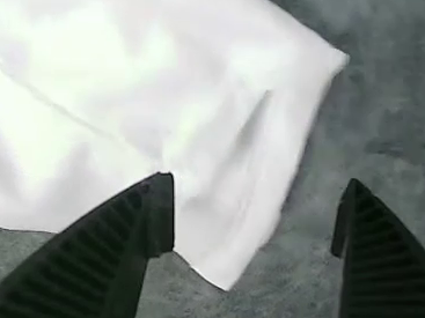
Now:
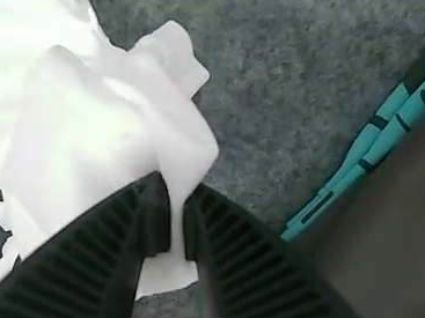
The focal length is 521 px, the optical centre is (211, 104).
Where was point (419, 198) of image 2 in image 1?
out of view
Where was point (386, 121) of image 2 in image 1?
out of view
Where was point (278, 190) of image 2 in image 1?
out of view
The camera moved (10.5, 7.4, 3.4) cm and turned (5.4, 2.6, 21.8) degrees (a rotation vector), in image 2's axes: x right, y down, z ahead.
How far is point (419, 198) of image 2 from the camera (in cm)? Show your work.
Match in image 1: out of view, so can't triangulate
Depth ~ 21.0 cm
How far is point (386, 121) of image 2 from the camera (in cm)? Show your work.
Match in image 1: out of view, so can't triangulate
Depth ~ 22.4 cm
